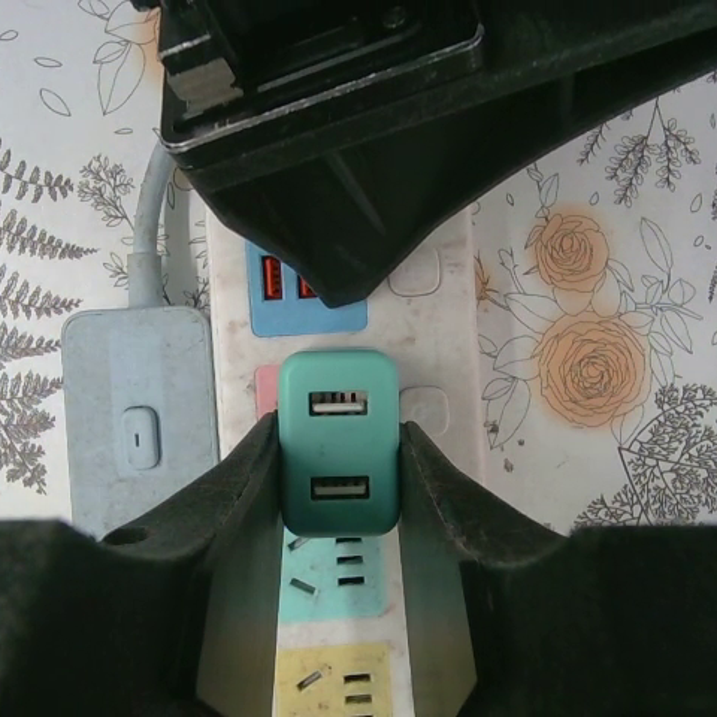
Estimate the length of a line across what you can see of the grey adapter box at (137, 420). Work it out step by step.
Physical size ≈ 4.3 cm
Endpoints: (67, 425), (215, 416)
Size in pixels = √((215 - 67)² + (425 - 416)²) = 148 px
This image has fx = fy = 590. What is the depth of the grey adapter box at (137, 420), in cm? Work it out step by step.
Distance from the camera = focal length × physical size / size in pixels = 590 × 4.3 / 148 = 17.1 cm
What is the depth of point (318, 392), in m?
0.124
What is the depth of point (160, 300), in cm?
18.2
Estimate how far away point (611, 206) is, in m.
0.204
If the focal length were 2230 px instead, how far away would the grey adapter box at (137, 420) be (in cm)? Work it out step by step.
Distance from the camera = focal length × physical size / size in pixels = 2230 × 4.3 / 148 = 64.8 cm
